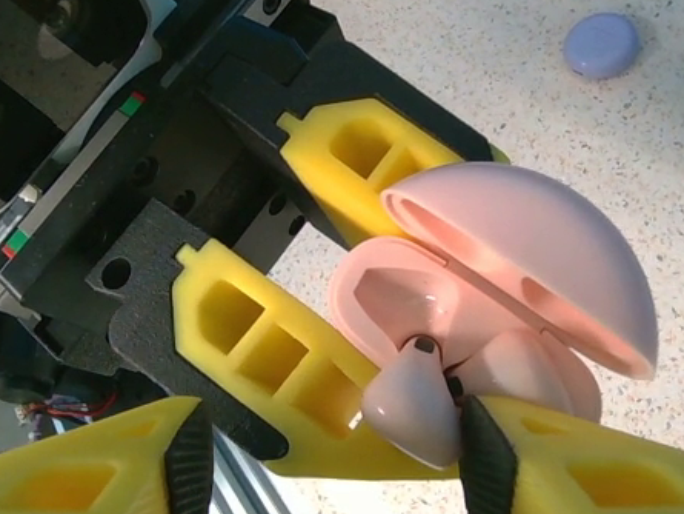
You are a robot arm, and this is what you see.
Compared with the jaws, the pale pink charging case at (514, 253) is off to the right.
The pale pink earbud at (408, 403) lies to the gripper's right.
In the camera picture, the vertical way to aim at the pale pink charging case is up.
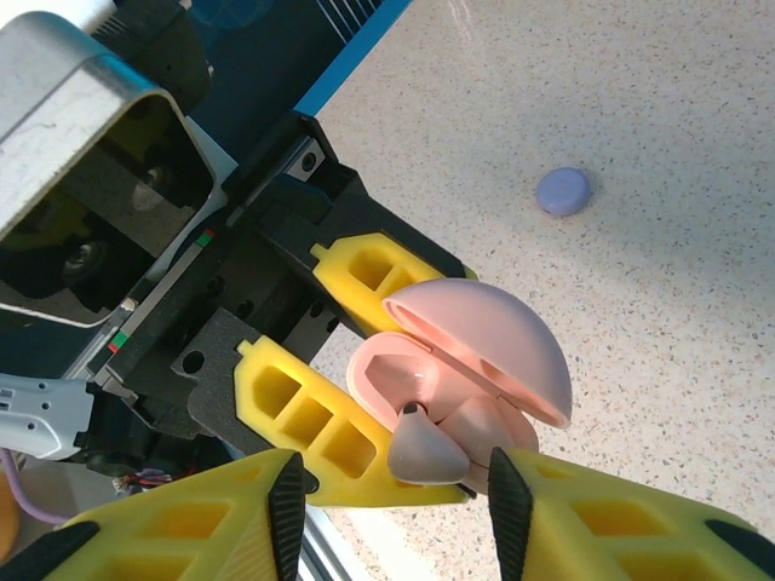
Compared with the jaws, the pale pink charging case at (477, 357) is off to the right.
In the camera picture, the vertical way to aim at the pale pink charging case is up.
